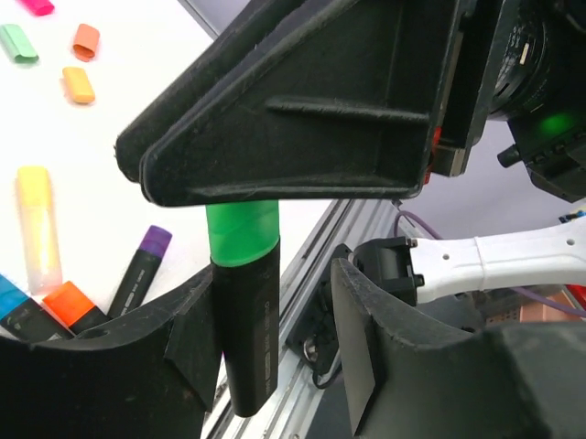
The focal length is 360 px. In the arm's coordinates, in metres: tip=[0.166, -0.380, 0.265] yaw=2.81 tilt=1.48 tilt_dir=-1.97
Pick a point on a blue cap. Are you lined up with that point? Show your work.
Blue cap: at (13, 297)
Spot straight below the gripper: (281, 263)
Gap right in the image ≈ -0.098 m
Gap up in the image ≈ 0.038 m, after correcting for the viewing angle (in raw pixels, the point is below the landing spot)
Image right, in the arm's axes = (cos(yaw), sin(yaw)) = (cos(2.81), sin(2.81)) = (-0.946, 0.326)
Image up, in the arm's axes = (-sin(yaw), cos(yaw)) = (-0.326, -0.946)
Move = gap right × image right + gap up × image up = -0.098 × (-0.946, 0.326) + 0.038 × (-0.326, -0.946) = (0.080, -0.068) m
Target = tip + move = (0.166, -0.380) + (0.080, -0.068) = (0.246, -0.448) m
Length of the move = √(0.080² + (-0.068)²) = 0.105 m
Lined up (within 0.02 m)? 0.105 ≥ 0.02, so no
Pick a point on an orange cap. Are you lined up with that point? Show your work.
Orange cap: at (68, 302)
Spot straight below the gripper: (281, 263)
Gap right in the image ≈ -0.059 m
Gap up in the image ≈ 0.043 m, after correcting for the viewing angle (in raw pixels, the point is below the landing spot)
Image right, in the arm's axes = (cos(yaw), sin(yaw)) = (cos(2.81), sin(2.81)) = (-0.946, 0.326)
Image up, in the arm's axes = (-sin(yaw), cos(yaw)) = (-0.326, -0.946)
Move = gap right × image right + gap up × image up = -0.059 × (-0.946, 0.326) + 0.043 × (-0.326, -0.946) = (0.042, -0.060) m
Target = tip + move = (0.166, -0.380) + (0.042, -0.060) = (0.208, -0.440) m
Length of the move = √(0.042² + (-0.060)²) = 0.073 m
Lined up (within 0.02 m)? 0.073 ≥ 0.02, so no
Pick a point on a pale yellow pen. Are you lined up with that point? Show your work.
Pale yellow pen: at (33, 182)
Spot straight below the gripper: (281, 263)
Gap right in the image ≈ -0.120 m
Gap up in the image ≈ 0.142 m
Image right, in the arm's axes = (cos(yaw), sin(yaw)) = (cos(2.81), sin(2.81)) = (-0.946, 0.326)
Image up, in the arm's axes = (-sin(yaw), cos(yaw)) = (-0.326, -0.946)
Move = gap right × image right + gap up × image up = -0.120 × (-0.946, 0.326) + 0.142 × (-0.326, -0.946) = (0.067, -0.173) m
Target = tip + move = (0.166, -0.380) + (0.067, -0.173) = (0.233, -0.553) m
Length of the move = √(0.067² + (-0.173)²) = 0.186 m
Lined up (within 0.02 m)? 0.186 ≥ 0.02, so no
